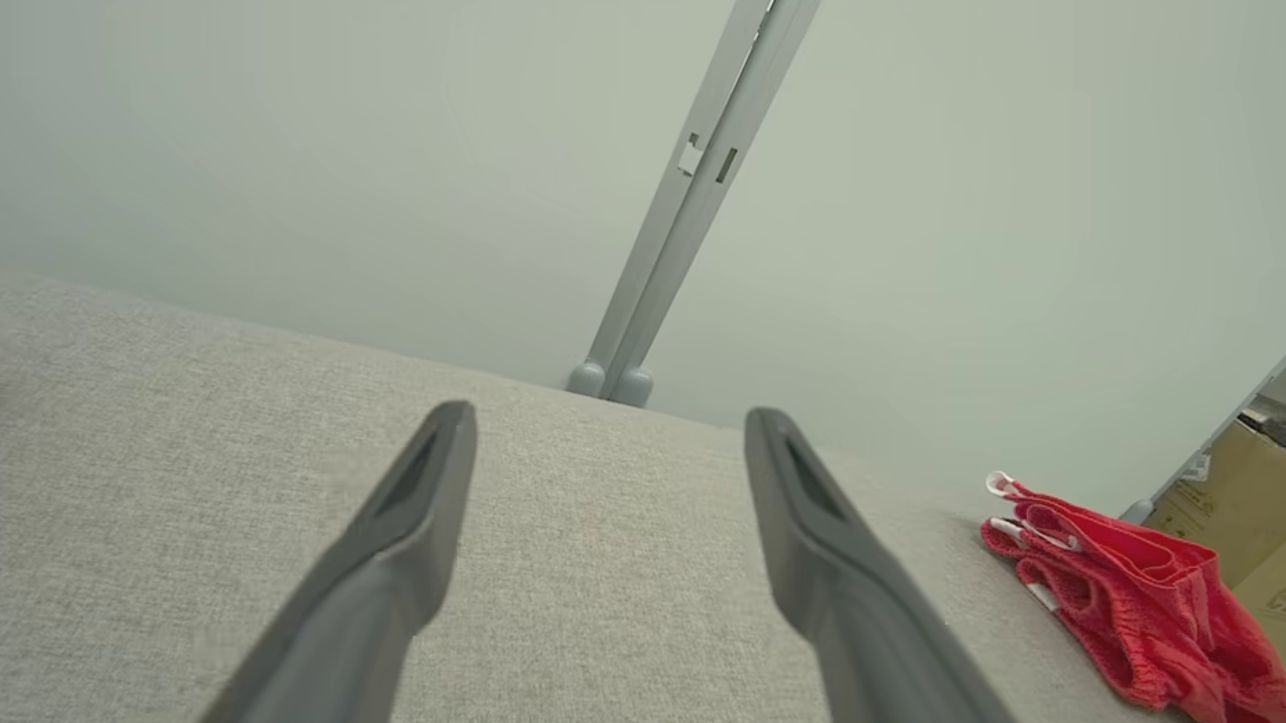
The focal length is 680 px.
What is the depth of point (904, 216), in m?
0.694
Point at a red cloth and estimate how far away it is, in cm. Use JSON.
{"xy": [1178, 647], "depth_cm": 33.9}
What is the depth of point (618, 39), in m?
0.520
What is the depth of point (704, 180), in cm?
62.3
